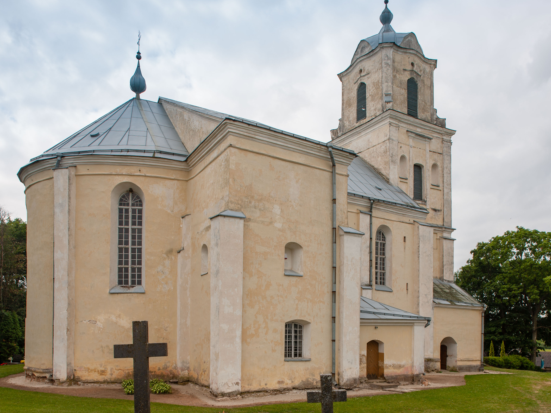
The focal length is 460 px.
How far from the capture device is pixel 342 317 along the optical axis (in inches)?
644

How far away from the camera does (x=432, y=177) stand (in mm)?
29292

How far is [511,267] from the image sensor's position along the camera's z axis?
120 ft

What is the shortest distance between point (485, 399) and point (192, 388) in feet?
31.9

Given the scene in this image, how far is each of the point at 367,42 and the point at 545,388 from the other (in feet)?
70.8

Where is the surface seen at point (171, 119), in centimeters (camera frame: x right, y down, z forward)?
(-474, -395, 2114)

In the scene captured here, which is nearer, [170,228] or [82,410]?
[82,410]

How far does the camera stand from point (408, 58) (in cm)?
2878

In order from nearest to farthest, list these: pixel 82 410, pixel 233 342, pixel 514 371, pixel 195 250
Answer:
pixel 82 410 < pixel 233 342 < pixel 195 250 < pixel 514 371

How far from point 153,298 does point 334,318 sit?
261 inches

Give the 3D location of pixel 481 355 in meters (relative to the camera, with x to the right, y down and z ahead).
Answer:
(12.04, 8.71, 26.75)

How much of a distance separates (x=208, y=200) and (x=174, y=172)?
8.84ft

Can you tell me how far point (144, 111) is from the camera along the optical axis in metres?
21.3

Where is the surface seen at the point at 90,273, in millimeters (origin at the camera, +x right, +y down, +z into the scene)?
(-6555, 2394, 16562)

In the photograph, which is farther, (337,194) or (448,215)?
(448,215)

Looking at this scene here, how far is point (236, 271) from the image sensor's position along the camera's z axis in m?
14.4

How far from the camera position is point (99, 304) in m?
16.4

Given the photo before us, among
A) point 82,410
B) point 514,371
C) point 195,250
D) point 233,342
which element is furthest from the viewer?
point 514,371

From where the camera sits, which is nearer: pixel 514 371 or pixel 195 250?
pixel 195 250

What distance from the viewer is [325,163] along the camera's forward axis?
56.7ft

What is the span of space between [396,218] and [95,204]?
1475cm

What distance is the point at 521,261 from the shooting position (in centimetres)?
3656

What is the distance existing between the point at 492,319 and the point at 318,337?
99.4ft
